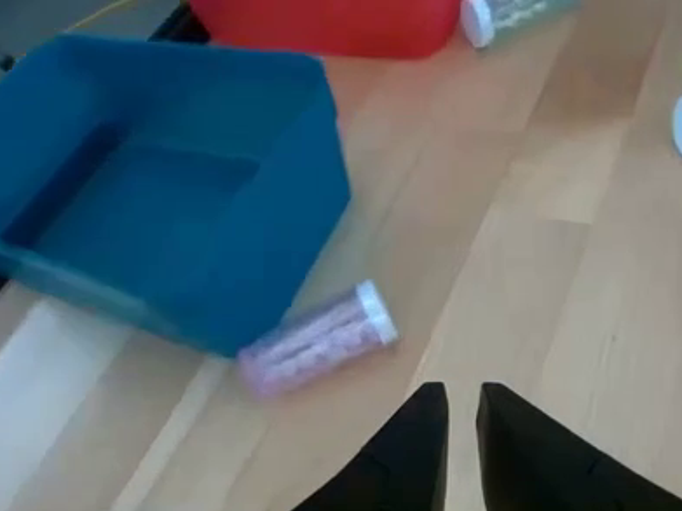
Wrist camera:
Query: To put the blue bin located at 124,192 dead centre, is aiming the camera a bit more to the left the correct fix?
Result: Yes
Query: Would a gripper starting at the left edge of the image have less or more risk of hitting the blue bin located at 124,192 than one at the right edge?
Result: More
